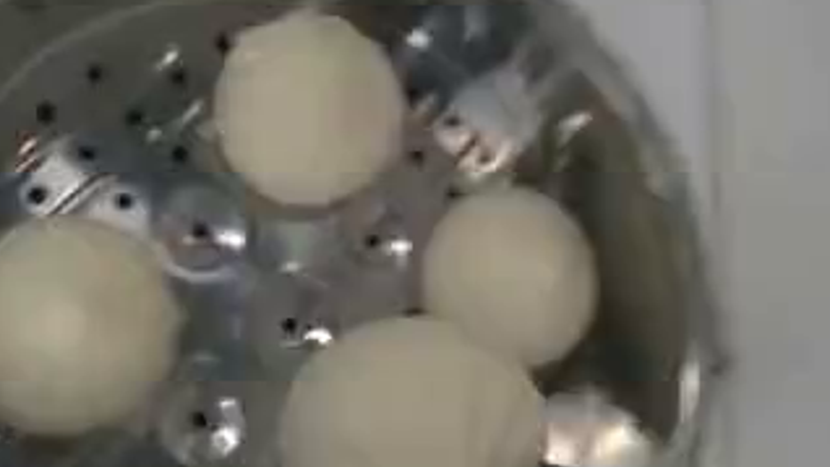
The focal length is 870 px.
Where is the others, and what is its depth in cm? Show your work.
Location: (58, 324)
Edges: (62, 215), (62, 434)
Span in the image = 434 - 215 = 219 px
Actual span ≈ 7.2 cm
Depth = focal length * actual span / span in the image = 870 * 7.2 / 219 = 28.6 cm
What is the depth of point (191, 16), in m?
0.356
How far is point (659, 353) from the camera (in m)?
0.339
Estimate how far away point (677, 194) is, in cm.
33.8
